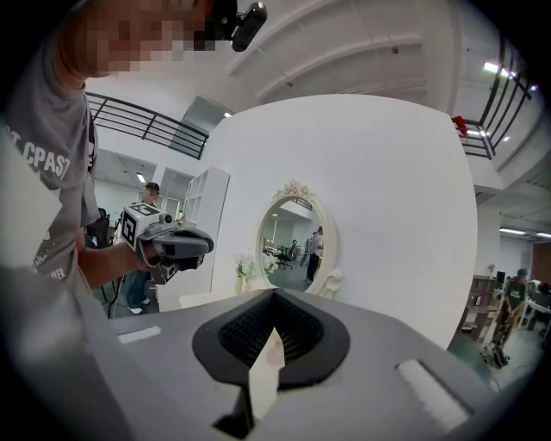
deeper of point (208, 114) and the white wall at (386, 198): Point (208, 114).
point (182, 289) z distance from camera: 1.27 metres.
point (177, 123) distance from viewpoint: 2.44 metres.
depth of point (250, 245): 0.93 metres.
